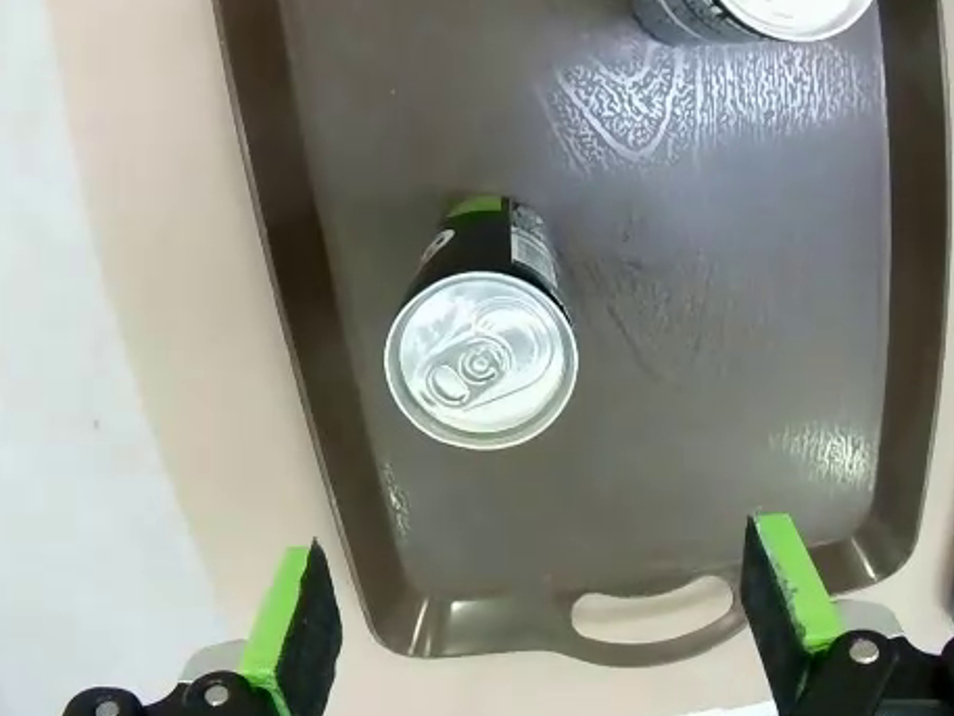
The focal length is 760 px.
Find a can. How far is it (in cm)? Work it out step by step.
Position in the image: (481, 343)
Edge pixels: (409, 290), (577, 365)
Apparent size = sqrt((577 - 409)^2 + (365 - 290)^2) = 184 px
True size: about 4.9 cm
Distance from the camera = focal length * true size / apparent size = 760 * 4.9 / 184 = 20.2 cm
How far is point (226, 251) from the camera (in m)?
0.318
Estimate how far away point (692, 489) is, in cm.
35.4
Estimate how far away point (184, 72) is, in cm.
29.1
